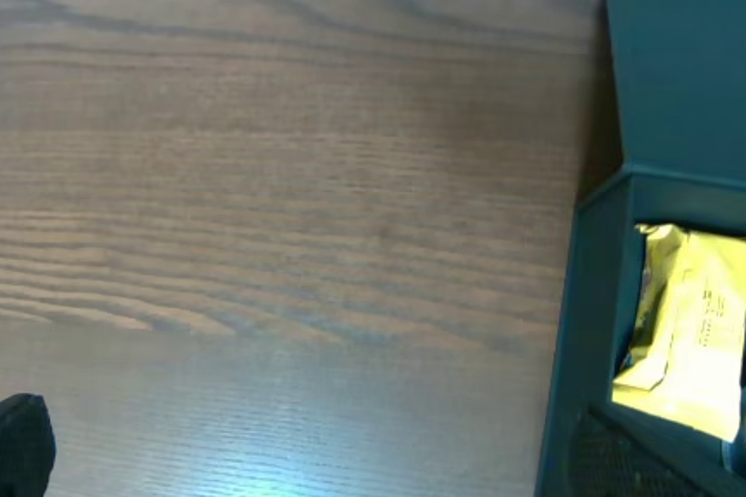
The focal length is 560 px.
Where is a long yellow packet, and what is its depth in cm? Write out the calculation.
Pixel: (675, 383)
Opposite edges: (673, 420), (702, 233)
Apparent size = sqrt((702 - 673)^2 + (420 - 233)^2) = 189 px
True size: about 10.3 cm
Depth = focal length * true size / apparent size = 560 * 10.3 / 189 = 30.5 cm
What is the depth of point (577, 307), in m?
0.321
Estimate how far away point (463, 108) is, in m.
0.378
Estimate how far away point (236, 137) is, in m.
0.401
